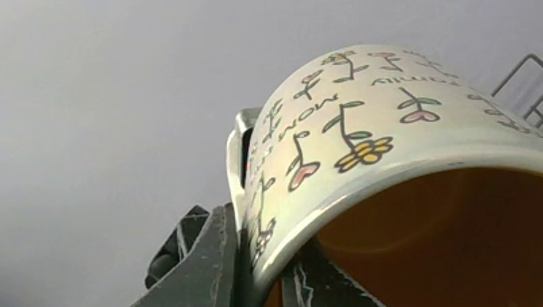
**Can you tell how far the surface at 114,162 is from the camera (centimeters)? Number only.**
78.6

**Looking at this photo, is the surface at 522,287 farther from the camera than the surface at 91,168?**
No.

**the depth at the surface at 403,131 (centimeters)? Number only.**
11.0

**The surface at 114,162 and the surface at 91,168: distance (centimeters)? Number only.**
3.2

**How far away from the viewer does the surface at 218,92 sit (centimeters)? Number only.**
78.4

